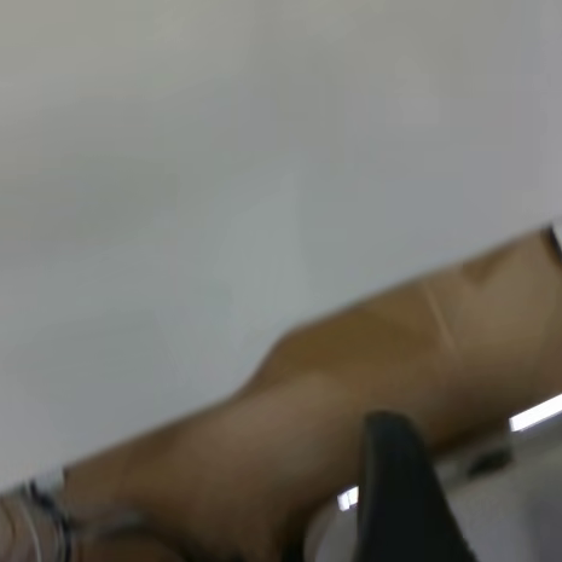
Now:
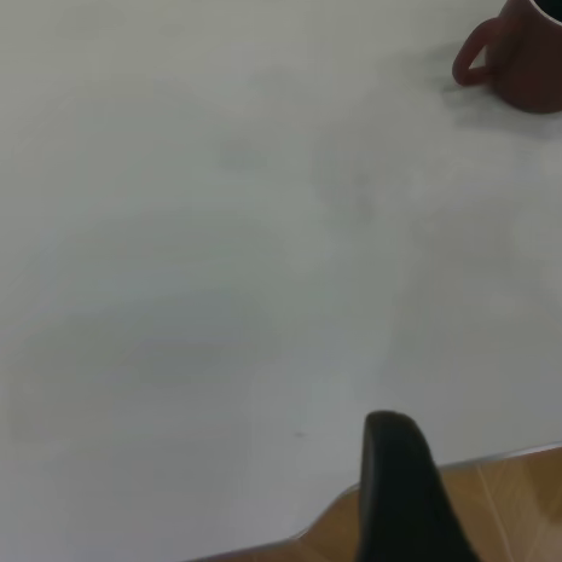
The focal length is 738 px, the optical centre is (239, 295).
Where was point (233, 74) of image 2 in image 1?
out of view
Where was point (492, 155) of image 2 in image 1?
out of view
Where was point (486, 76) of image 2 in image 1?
out of view
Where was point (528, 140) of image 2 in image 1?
out of view
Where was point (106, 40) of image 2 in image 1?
out of view
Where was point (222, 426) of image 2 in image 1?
[140, 300]
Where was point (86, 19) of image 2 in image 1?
out of view
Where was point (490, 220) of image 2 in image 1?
[395, 18]
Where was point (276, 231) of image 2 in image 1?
[160, 67]
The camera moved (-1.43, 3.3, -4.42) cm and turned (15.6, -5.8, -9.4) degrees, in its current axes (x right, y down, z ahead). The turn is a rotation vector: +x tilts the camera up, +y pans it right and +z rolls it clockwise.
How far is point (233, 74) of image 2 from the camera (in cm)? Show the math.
Same point in image 1: out of view, so can't triangulate
Depth ≈ 61.6 cm
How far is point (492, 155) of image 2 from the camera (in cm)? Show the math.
Same point in image 1: out of view, so can't triangulate
Depth ≈ 58.0 cm
